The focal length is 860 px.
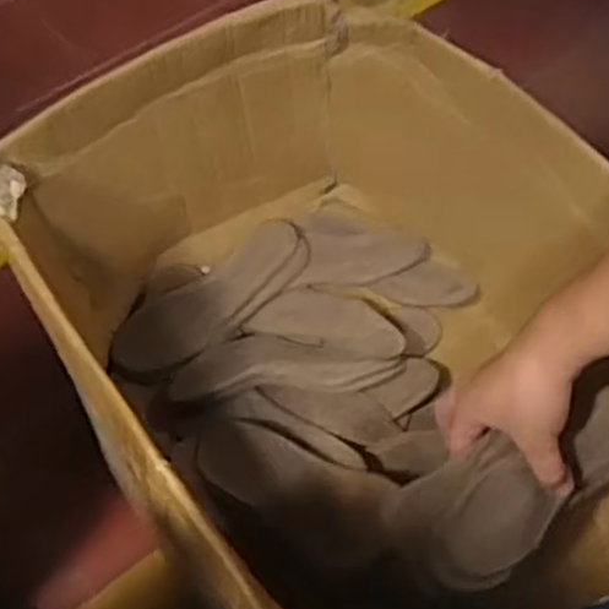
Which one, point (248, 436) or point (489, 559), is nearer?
point (489, 559)

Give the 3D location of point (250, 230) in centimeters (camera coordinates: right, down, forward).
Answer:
(-6.3, -8.6, 102.6)

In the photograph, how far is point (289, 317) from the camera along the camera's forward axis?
3.114 ft

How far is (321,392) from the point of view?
86.0 cm

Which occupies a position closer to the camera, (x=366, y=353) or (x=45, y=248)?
(x=45, y=248)

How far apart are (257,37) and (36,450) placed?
0.463 metres

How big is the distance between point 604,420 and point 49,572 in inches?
21.51

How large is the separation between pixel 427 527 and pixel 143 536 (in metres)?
0.327

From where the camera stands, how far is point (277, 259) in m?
0.977

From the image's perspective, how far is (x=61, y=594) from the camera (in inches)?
32.33

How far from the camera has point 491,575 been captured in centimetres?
65.8

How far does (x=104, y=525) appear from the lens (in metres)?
0.863

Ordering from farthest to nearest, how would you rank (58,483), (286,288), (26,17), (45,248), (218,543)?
(26,17)
(286,288)
(58,483)
(45,248)
(218,543)

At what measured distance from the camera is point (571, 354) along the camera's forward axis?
2.041 feet

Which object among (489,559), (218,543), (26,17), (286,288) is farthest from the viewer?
(26,17)

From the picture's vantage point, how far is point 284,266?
38.54 inches

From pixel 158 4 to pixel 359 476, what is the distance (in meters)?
0.846

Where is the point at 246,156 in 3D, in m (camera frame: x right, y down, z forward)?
(-0.062, -0.159, 0.943)

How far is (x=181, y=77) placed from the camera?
2.629 feet

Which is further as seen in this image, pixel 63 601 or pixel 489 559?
pixel 63 601

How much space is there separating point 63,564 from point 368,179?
1.761 feet

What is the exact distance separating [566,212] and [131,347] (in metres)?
0.469

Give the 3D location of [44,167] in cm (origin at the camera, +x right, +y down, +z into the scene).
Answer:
(-22.5, -11.8, 76.7)
